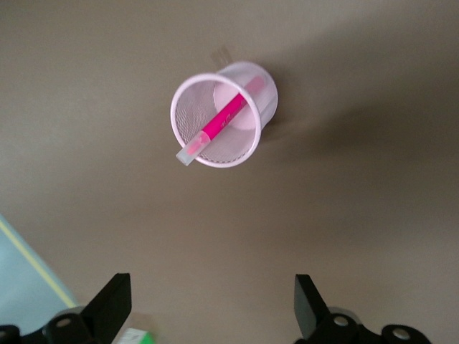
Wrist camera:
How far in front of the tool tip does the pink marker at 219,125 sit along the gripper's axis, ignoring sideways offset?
about 4.9 inches

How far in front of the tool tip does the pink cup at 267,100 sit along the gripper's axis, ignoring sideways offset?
about 4.9 inches

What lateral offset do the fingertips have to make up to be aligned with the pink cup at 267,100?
1.8 inches right

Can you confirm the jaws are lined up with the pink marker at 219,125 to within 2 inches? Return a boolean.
false

